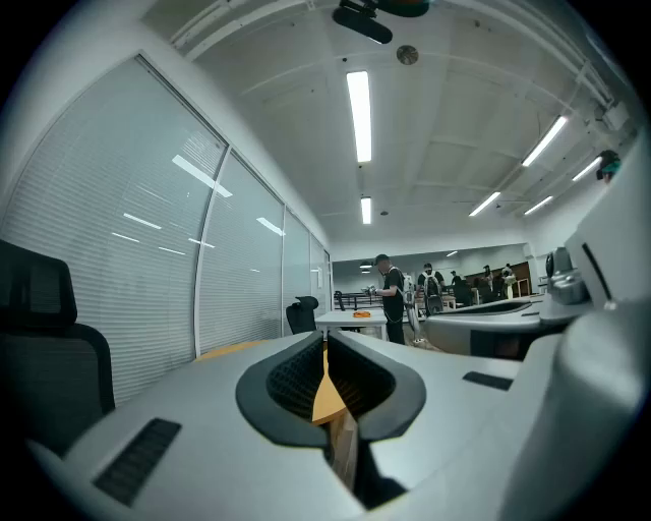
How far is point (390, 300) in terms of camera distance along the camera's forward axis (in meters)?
2.050

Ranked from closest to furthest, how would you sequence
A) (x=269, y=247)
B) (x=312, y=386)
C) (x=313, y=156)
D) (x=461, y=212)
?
(x=312, y=386), (x=269, y=247), (x=313, y=156), (x=461, y=212)

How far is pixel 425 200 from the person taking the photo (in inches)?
160.55

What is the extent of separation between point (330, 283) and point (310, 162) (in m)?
3.418

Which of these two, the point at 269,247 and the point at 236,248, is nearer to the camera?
the point at 236,248

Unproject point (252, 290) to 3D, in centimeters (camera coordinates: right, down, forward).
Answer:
(-63.9, 27.8, 129.0)

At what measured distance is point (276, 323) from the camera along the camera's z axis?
160.0 centimetres

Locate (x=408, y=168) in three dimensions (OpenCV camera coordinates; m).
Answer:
(1.911, -2.075, 2.951)

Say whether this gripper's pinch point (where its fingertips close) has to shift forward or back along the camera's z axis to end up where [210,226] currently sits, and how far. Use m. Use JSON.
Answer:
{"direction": "forward", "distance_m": 0.780}

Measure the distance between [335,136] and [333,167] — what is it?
67.9 centimetres

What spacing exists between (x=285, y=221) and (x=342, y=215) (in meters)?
3.115

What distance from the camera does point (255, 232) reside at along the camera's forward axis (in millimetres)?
1399

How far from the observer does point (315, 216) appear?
142.47 inches

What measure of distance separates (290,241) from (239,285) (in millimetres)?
1145

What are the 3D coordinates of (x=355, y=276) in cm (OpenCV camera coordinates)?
(108.2, 58.4, 525.9)

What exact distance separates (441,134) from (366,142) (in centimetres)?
202.6

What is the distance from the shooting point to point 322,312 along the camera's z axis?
3690 millimetres

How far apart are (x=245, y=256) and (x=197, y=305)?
0.584 m

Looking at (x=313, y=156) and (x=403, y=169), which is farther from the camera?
(x=403, y=169)

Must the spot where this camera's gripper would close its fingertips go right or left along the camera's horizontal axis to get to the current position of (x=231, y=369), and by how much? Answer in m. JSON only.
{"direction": "left", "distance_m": 0.050}

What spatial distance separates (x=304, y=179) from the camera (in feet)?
9.851

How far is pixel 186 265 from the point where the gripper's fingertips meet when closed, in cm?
100.0

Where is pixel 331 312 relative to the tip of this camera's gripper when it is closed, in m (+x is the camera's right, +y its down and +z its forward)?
(0.115, 0.917, 2.591)

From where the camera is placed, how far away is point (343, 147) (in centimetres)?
239.3

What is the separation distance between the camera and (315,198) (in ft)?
12.229

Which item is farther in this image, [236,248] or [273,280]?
[273,280]

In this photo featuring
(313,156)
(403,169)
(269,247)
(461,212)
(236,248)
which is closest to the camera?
(236,248)
